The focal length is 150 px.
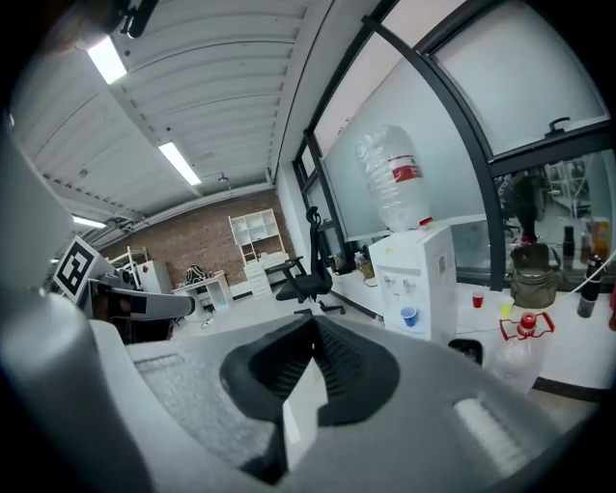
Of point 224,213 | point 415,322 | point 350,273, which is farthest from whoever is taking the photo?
point 224,213

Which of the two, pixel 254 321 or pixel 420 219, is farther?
pixel 254 321

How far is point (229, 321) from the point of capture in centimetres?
214.2

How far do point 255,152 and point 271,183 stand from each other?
1.060 metres

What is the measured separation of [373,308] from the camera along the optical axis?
4.219 feet

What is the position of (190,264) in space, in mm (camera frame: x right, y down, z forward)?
(-2937, 468, 3082)

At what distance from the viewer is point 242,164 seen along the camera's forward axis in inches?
107.97

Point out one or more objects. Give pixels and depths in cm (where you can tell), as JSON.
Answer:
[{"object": "red cup", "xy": [476, 301]}, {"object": "small blue cup", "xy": [410, 316], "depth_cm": 51.8}, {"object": "yellow cup", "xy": [504, 311]}, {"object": "white water dispenser", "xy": [430, 270]}]

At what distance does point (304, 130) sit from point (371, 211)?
5.559ft

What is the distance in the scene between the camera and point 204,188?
9.840 ft

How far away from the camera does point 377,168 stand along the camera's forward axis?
0.530 meters

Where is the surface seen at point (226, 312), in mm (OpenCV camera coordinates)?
(-1660, 1339, 2612)

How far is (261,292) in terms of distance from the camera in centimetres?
305.8

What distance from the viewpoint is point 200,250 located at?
3.170 m

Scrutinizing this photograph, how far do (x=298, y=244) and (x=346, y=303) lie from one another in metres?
1.744

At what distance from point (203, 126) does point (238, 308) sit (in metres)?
3.201

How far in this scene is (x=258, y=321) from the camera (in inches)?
77.12

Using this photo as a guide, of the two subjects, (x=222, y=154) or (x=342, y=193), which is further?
(x=222, y=154)
